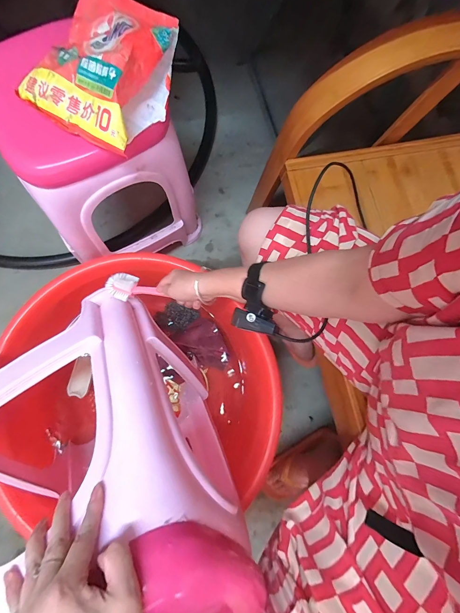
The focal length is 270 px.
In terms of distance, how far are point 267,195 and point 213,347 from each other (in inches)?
16.75

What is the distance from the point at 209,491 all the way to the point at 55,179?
1.723 feet

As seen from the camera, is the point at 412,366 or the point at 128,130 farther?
the point at 128,130

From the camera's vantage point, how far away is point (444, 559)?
0.274 metres

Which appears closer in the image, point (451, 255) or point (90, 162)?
point (451, 255)

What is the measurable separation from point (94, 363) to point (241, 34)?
1.541 m

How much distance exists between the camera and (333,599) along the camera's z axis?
400 mm

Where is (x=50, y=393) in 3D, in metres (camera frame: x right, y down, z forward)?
(-0.477, 0.221, 0.703)

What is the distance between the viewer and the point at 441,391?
0.824 ft

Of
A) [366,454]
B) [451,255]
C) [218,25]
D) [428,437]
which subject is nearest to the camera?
[451,255]

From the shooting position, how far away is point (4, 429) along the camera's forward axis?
582mm

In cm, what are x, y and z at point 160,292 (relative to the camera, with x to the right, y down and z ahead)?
(-14.1, -3.4, 52.9)

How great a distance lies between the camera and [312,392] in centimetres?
87.6

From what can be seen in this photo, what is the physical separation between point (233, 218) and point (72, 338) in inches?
24.16

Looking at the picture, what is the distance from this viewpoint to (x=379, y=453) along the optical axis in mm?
396

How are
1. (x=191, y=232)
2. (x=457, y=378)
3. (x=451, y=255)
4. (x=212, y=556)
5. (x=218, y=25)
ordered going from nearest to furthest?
(x=451, y=255)
(x=457, y=378)
(x=212, y=556)
(x=191, y=232)
(x=218, y=25)

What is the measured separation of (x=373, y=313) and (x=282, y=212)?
0.706ft

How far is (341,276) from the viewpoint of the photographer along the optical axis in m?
0.343

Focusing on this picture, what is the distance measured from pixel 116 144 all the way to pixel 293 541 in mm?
641

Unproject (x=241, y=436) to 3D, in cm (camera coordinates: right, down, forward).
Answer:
(2.1, 32.8, 77.1)

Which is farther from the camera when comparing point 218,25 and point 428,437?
point 218,25

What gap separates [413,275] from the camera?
253mm

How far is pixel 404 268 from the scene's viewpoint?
0.855 feet
